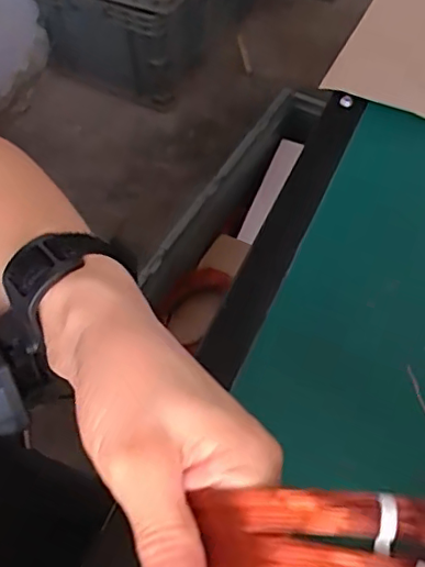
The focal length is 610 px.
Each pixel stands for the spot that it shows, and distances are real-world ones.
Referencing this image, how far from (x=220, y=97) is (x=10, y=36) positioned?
22.96 inches

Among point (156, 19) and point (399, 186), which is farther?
point (156, 19)

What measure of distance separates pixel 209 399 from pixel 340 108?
329 mm

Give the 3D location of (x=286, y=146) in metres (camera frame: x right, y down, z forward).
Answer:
(0.147, -0.274, 1.220)

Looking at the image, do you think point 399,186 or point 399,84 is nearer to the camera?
point 399,186

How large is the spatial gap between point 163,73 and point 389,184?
3.814 feet

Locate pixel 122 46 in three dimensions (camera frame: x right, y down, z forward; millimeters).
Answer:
(-222, -583, 1491)

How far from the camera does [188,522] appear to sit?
7.87 inches

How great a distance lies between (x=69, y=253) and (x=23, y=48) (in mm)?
1584

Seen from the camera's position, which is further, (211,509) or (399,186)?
(399,186)

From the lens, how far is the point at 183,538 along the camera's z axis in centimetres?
19.6

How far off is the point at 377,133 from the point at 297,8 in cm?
152.4

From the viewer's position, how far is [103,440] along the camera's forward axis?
205mm

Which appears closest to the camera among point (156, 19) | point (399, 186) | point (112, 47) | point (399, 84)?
point (399, 186)

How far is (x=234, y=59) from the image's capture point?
5.484 ft

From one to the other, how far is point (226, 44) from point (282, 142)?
0.61m

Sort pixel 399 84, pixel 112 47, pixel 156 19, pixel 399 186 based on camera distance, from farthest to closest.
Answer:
pixel 112 47
pixel 156 19
pixel 399 84
pixel 399 186

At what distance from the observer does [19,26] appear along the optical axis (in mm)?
1600

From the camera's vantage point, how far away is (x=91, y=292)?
0.24 meters

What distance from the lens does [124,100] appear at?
5.507ft

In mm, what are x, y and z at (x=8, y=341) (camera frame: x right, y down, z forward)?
(-90, 25, 269)

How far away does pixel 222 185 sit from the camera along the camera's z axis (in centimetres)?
107.3

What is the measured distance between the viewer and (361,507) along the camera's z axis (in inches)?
7.79
